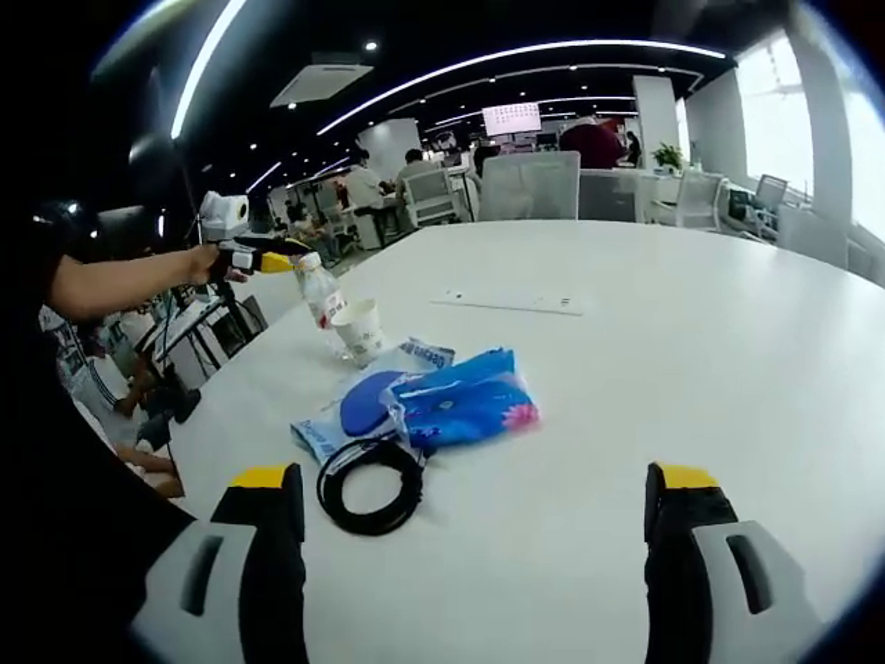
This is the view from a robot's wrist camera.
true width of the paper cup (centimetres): 6.4
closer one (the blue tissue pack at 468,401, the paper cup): blue tissue pack
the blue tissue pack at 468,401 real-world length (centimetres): 14.1
